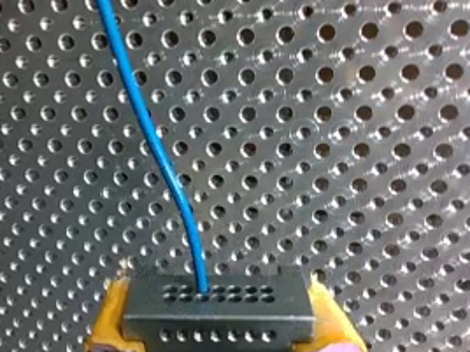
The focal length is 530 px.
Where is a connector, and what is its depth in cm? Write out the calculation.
Location: (218, 303)
Endpoints: (125, 310), (311, 310)
Span in the image = 311 − 125 = 186 px
True span ≈ 4.0 cm
Distance = focal length × true span / span in the image = 530 × 4.0 / 186 = 11.4 cm
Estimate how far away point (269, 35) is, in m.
0.266
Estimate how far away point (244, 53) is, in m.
0.272
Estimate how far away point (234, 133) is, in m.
0.296
